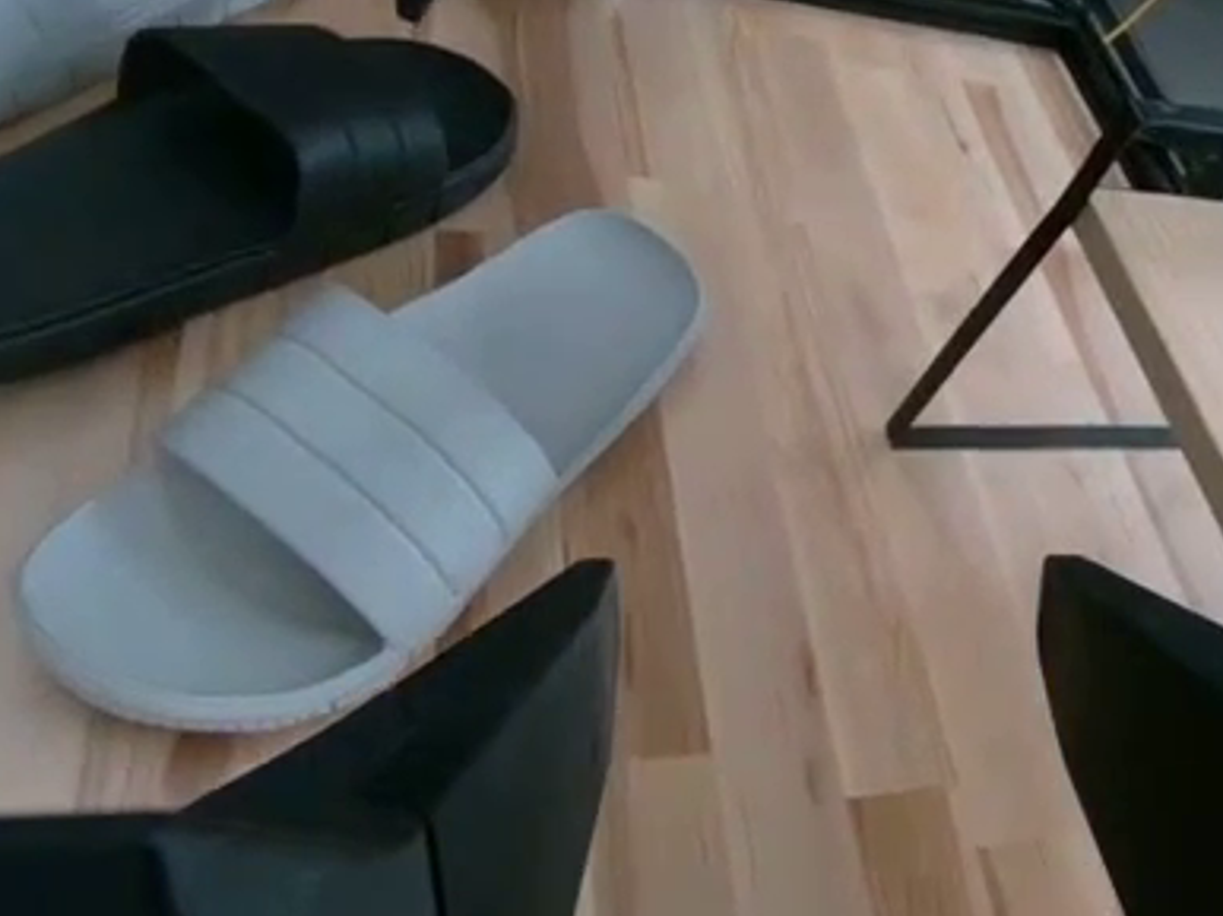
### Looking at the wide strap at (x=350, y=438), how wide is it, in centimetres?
9

